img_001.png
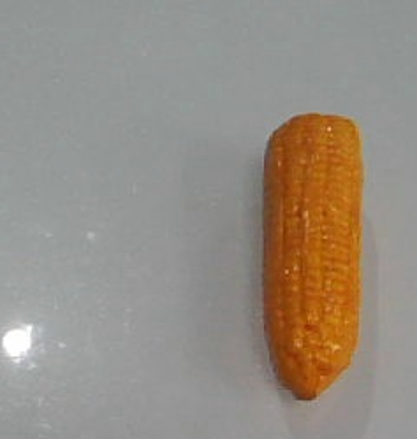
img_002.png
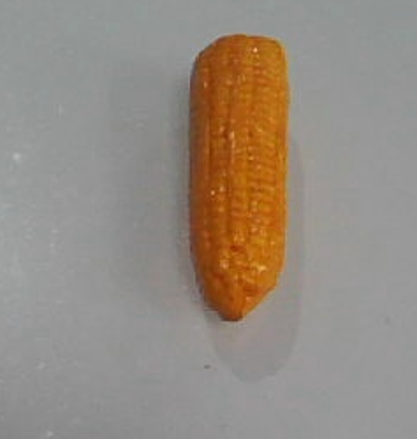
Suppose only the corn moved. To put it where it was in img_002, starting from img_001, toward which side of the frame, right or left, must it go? left
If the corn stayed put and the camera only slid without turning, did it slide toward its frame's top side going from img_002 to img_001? yes
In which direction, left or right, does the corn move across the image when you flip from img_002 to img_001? right
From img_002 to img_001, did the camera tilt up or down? up
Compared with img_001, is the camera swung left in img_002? no
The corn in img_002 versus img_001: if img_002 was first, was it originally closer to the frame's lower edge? no
